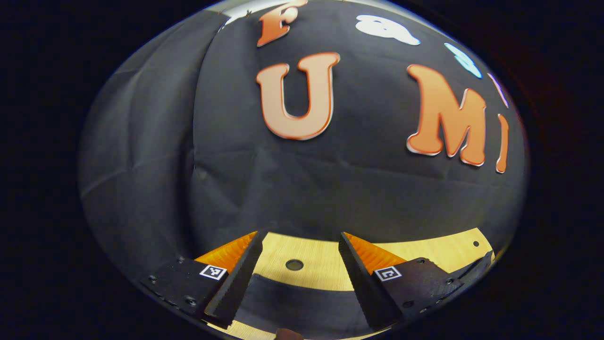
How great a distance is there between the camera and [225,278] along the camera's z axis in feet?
0.21

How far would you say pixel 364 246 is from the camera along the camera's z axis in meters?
0.11

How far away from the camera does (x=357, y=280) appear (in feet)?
0.24

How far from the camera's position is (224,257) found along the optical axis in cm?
8.8

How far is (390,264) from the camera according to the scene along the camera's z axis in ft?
0.25

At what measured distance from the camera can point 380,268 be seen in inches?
2.80

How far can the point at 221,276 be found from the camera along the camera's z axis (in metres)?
0.06

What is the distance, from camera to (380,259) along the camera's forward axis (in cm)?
8.4
